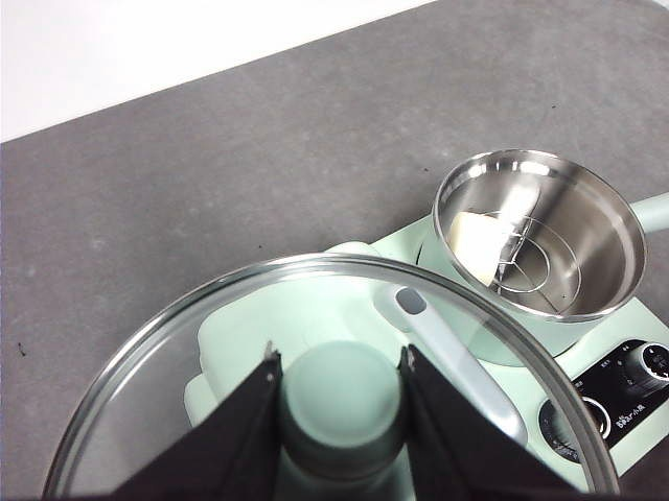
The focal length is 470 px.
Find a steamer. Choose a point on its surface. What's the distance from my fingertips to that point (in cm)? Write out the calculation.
Where the fingertips would meet: at (346, 364), depth ≈ 12.3 cm
Steamer: at (538, 235), depth ≈ 42.3 cm
Ahead = object depth − fingertip depth = 42.3 − 12.3 = 30.0 cm
Right of the fingertips ≈ 17.3 cm
Down from the fingertips ≈ -4.4 cm
Distance = √(ahead² + right² + down²) = √(30.0² + 17.3² + (-4.4)²) = 34.9 cm
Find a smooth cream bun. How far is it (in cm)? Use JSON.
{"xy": [476, 243], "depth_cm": 38.1}
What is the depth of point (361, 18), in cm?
73.1
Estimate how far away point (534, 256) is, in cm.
42.2
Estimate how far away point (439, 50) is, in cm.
71.0
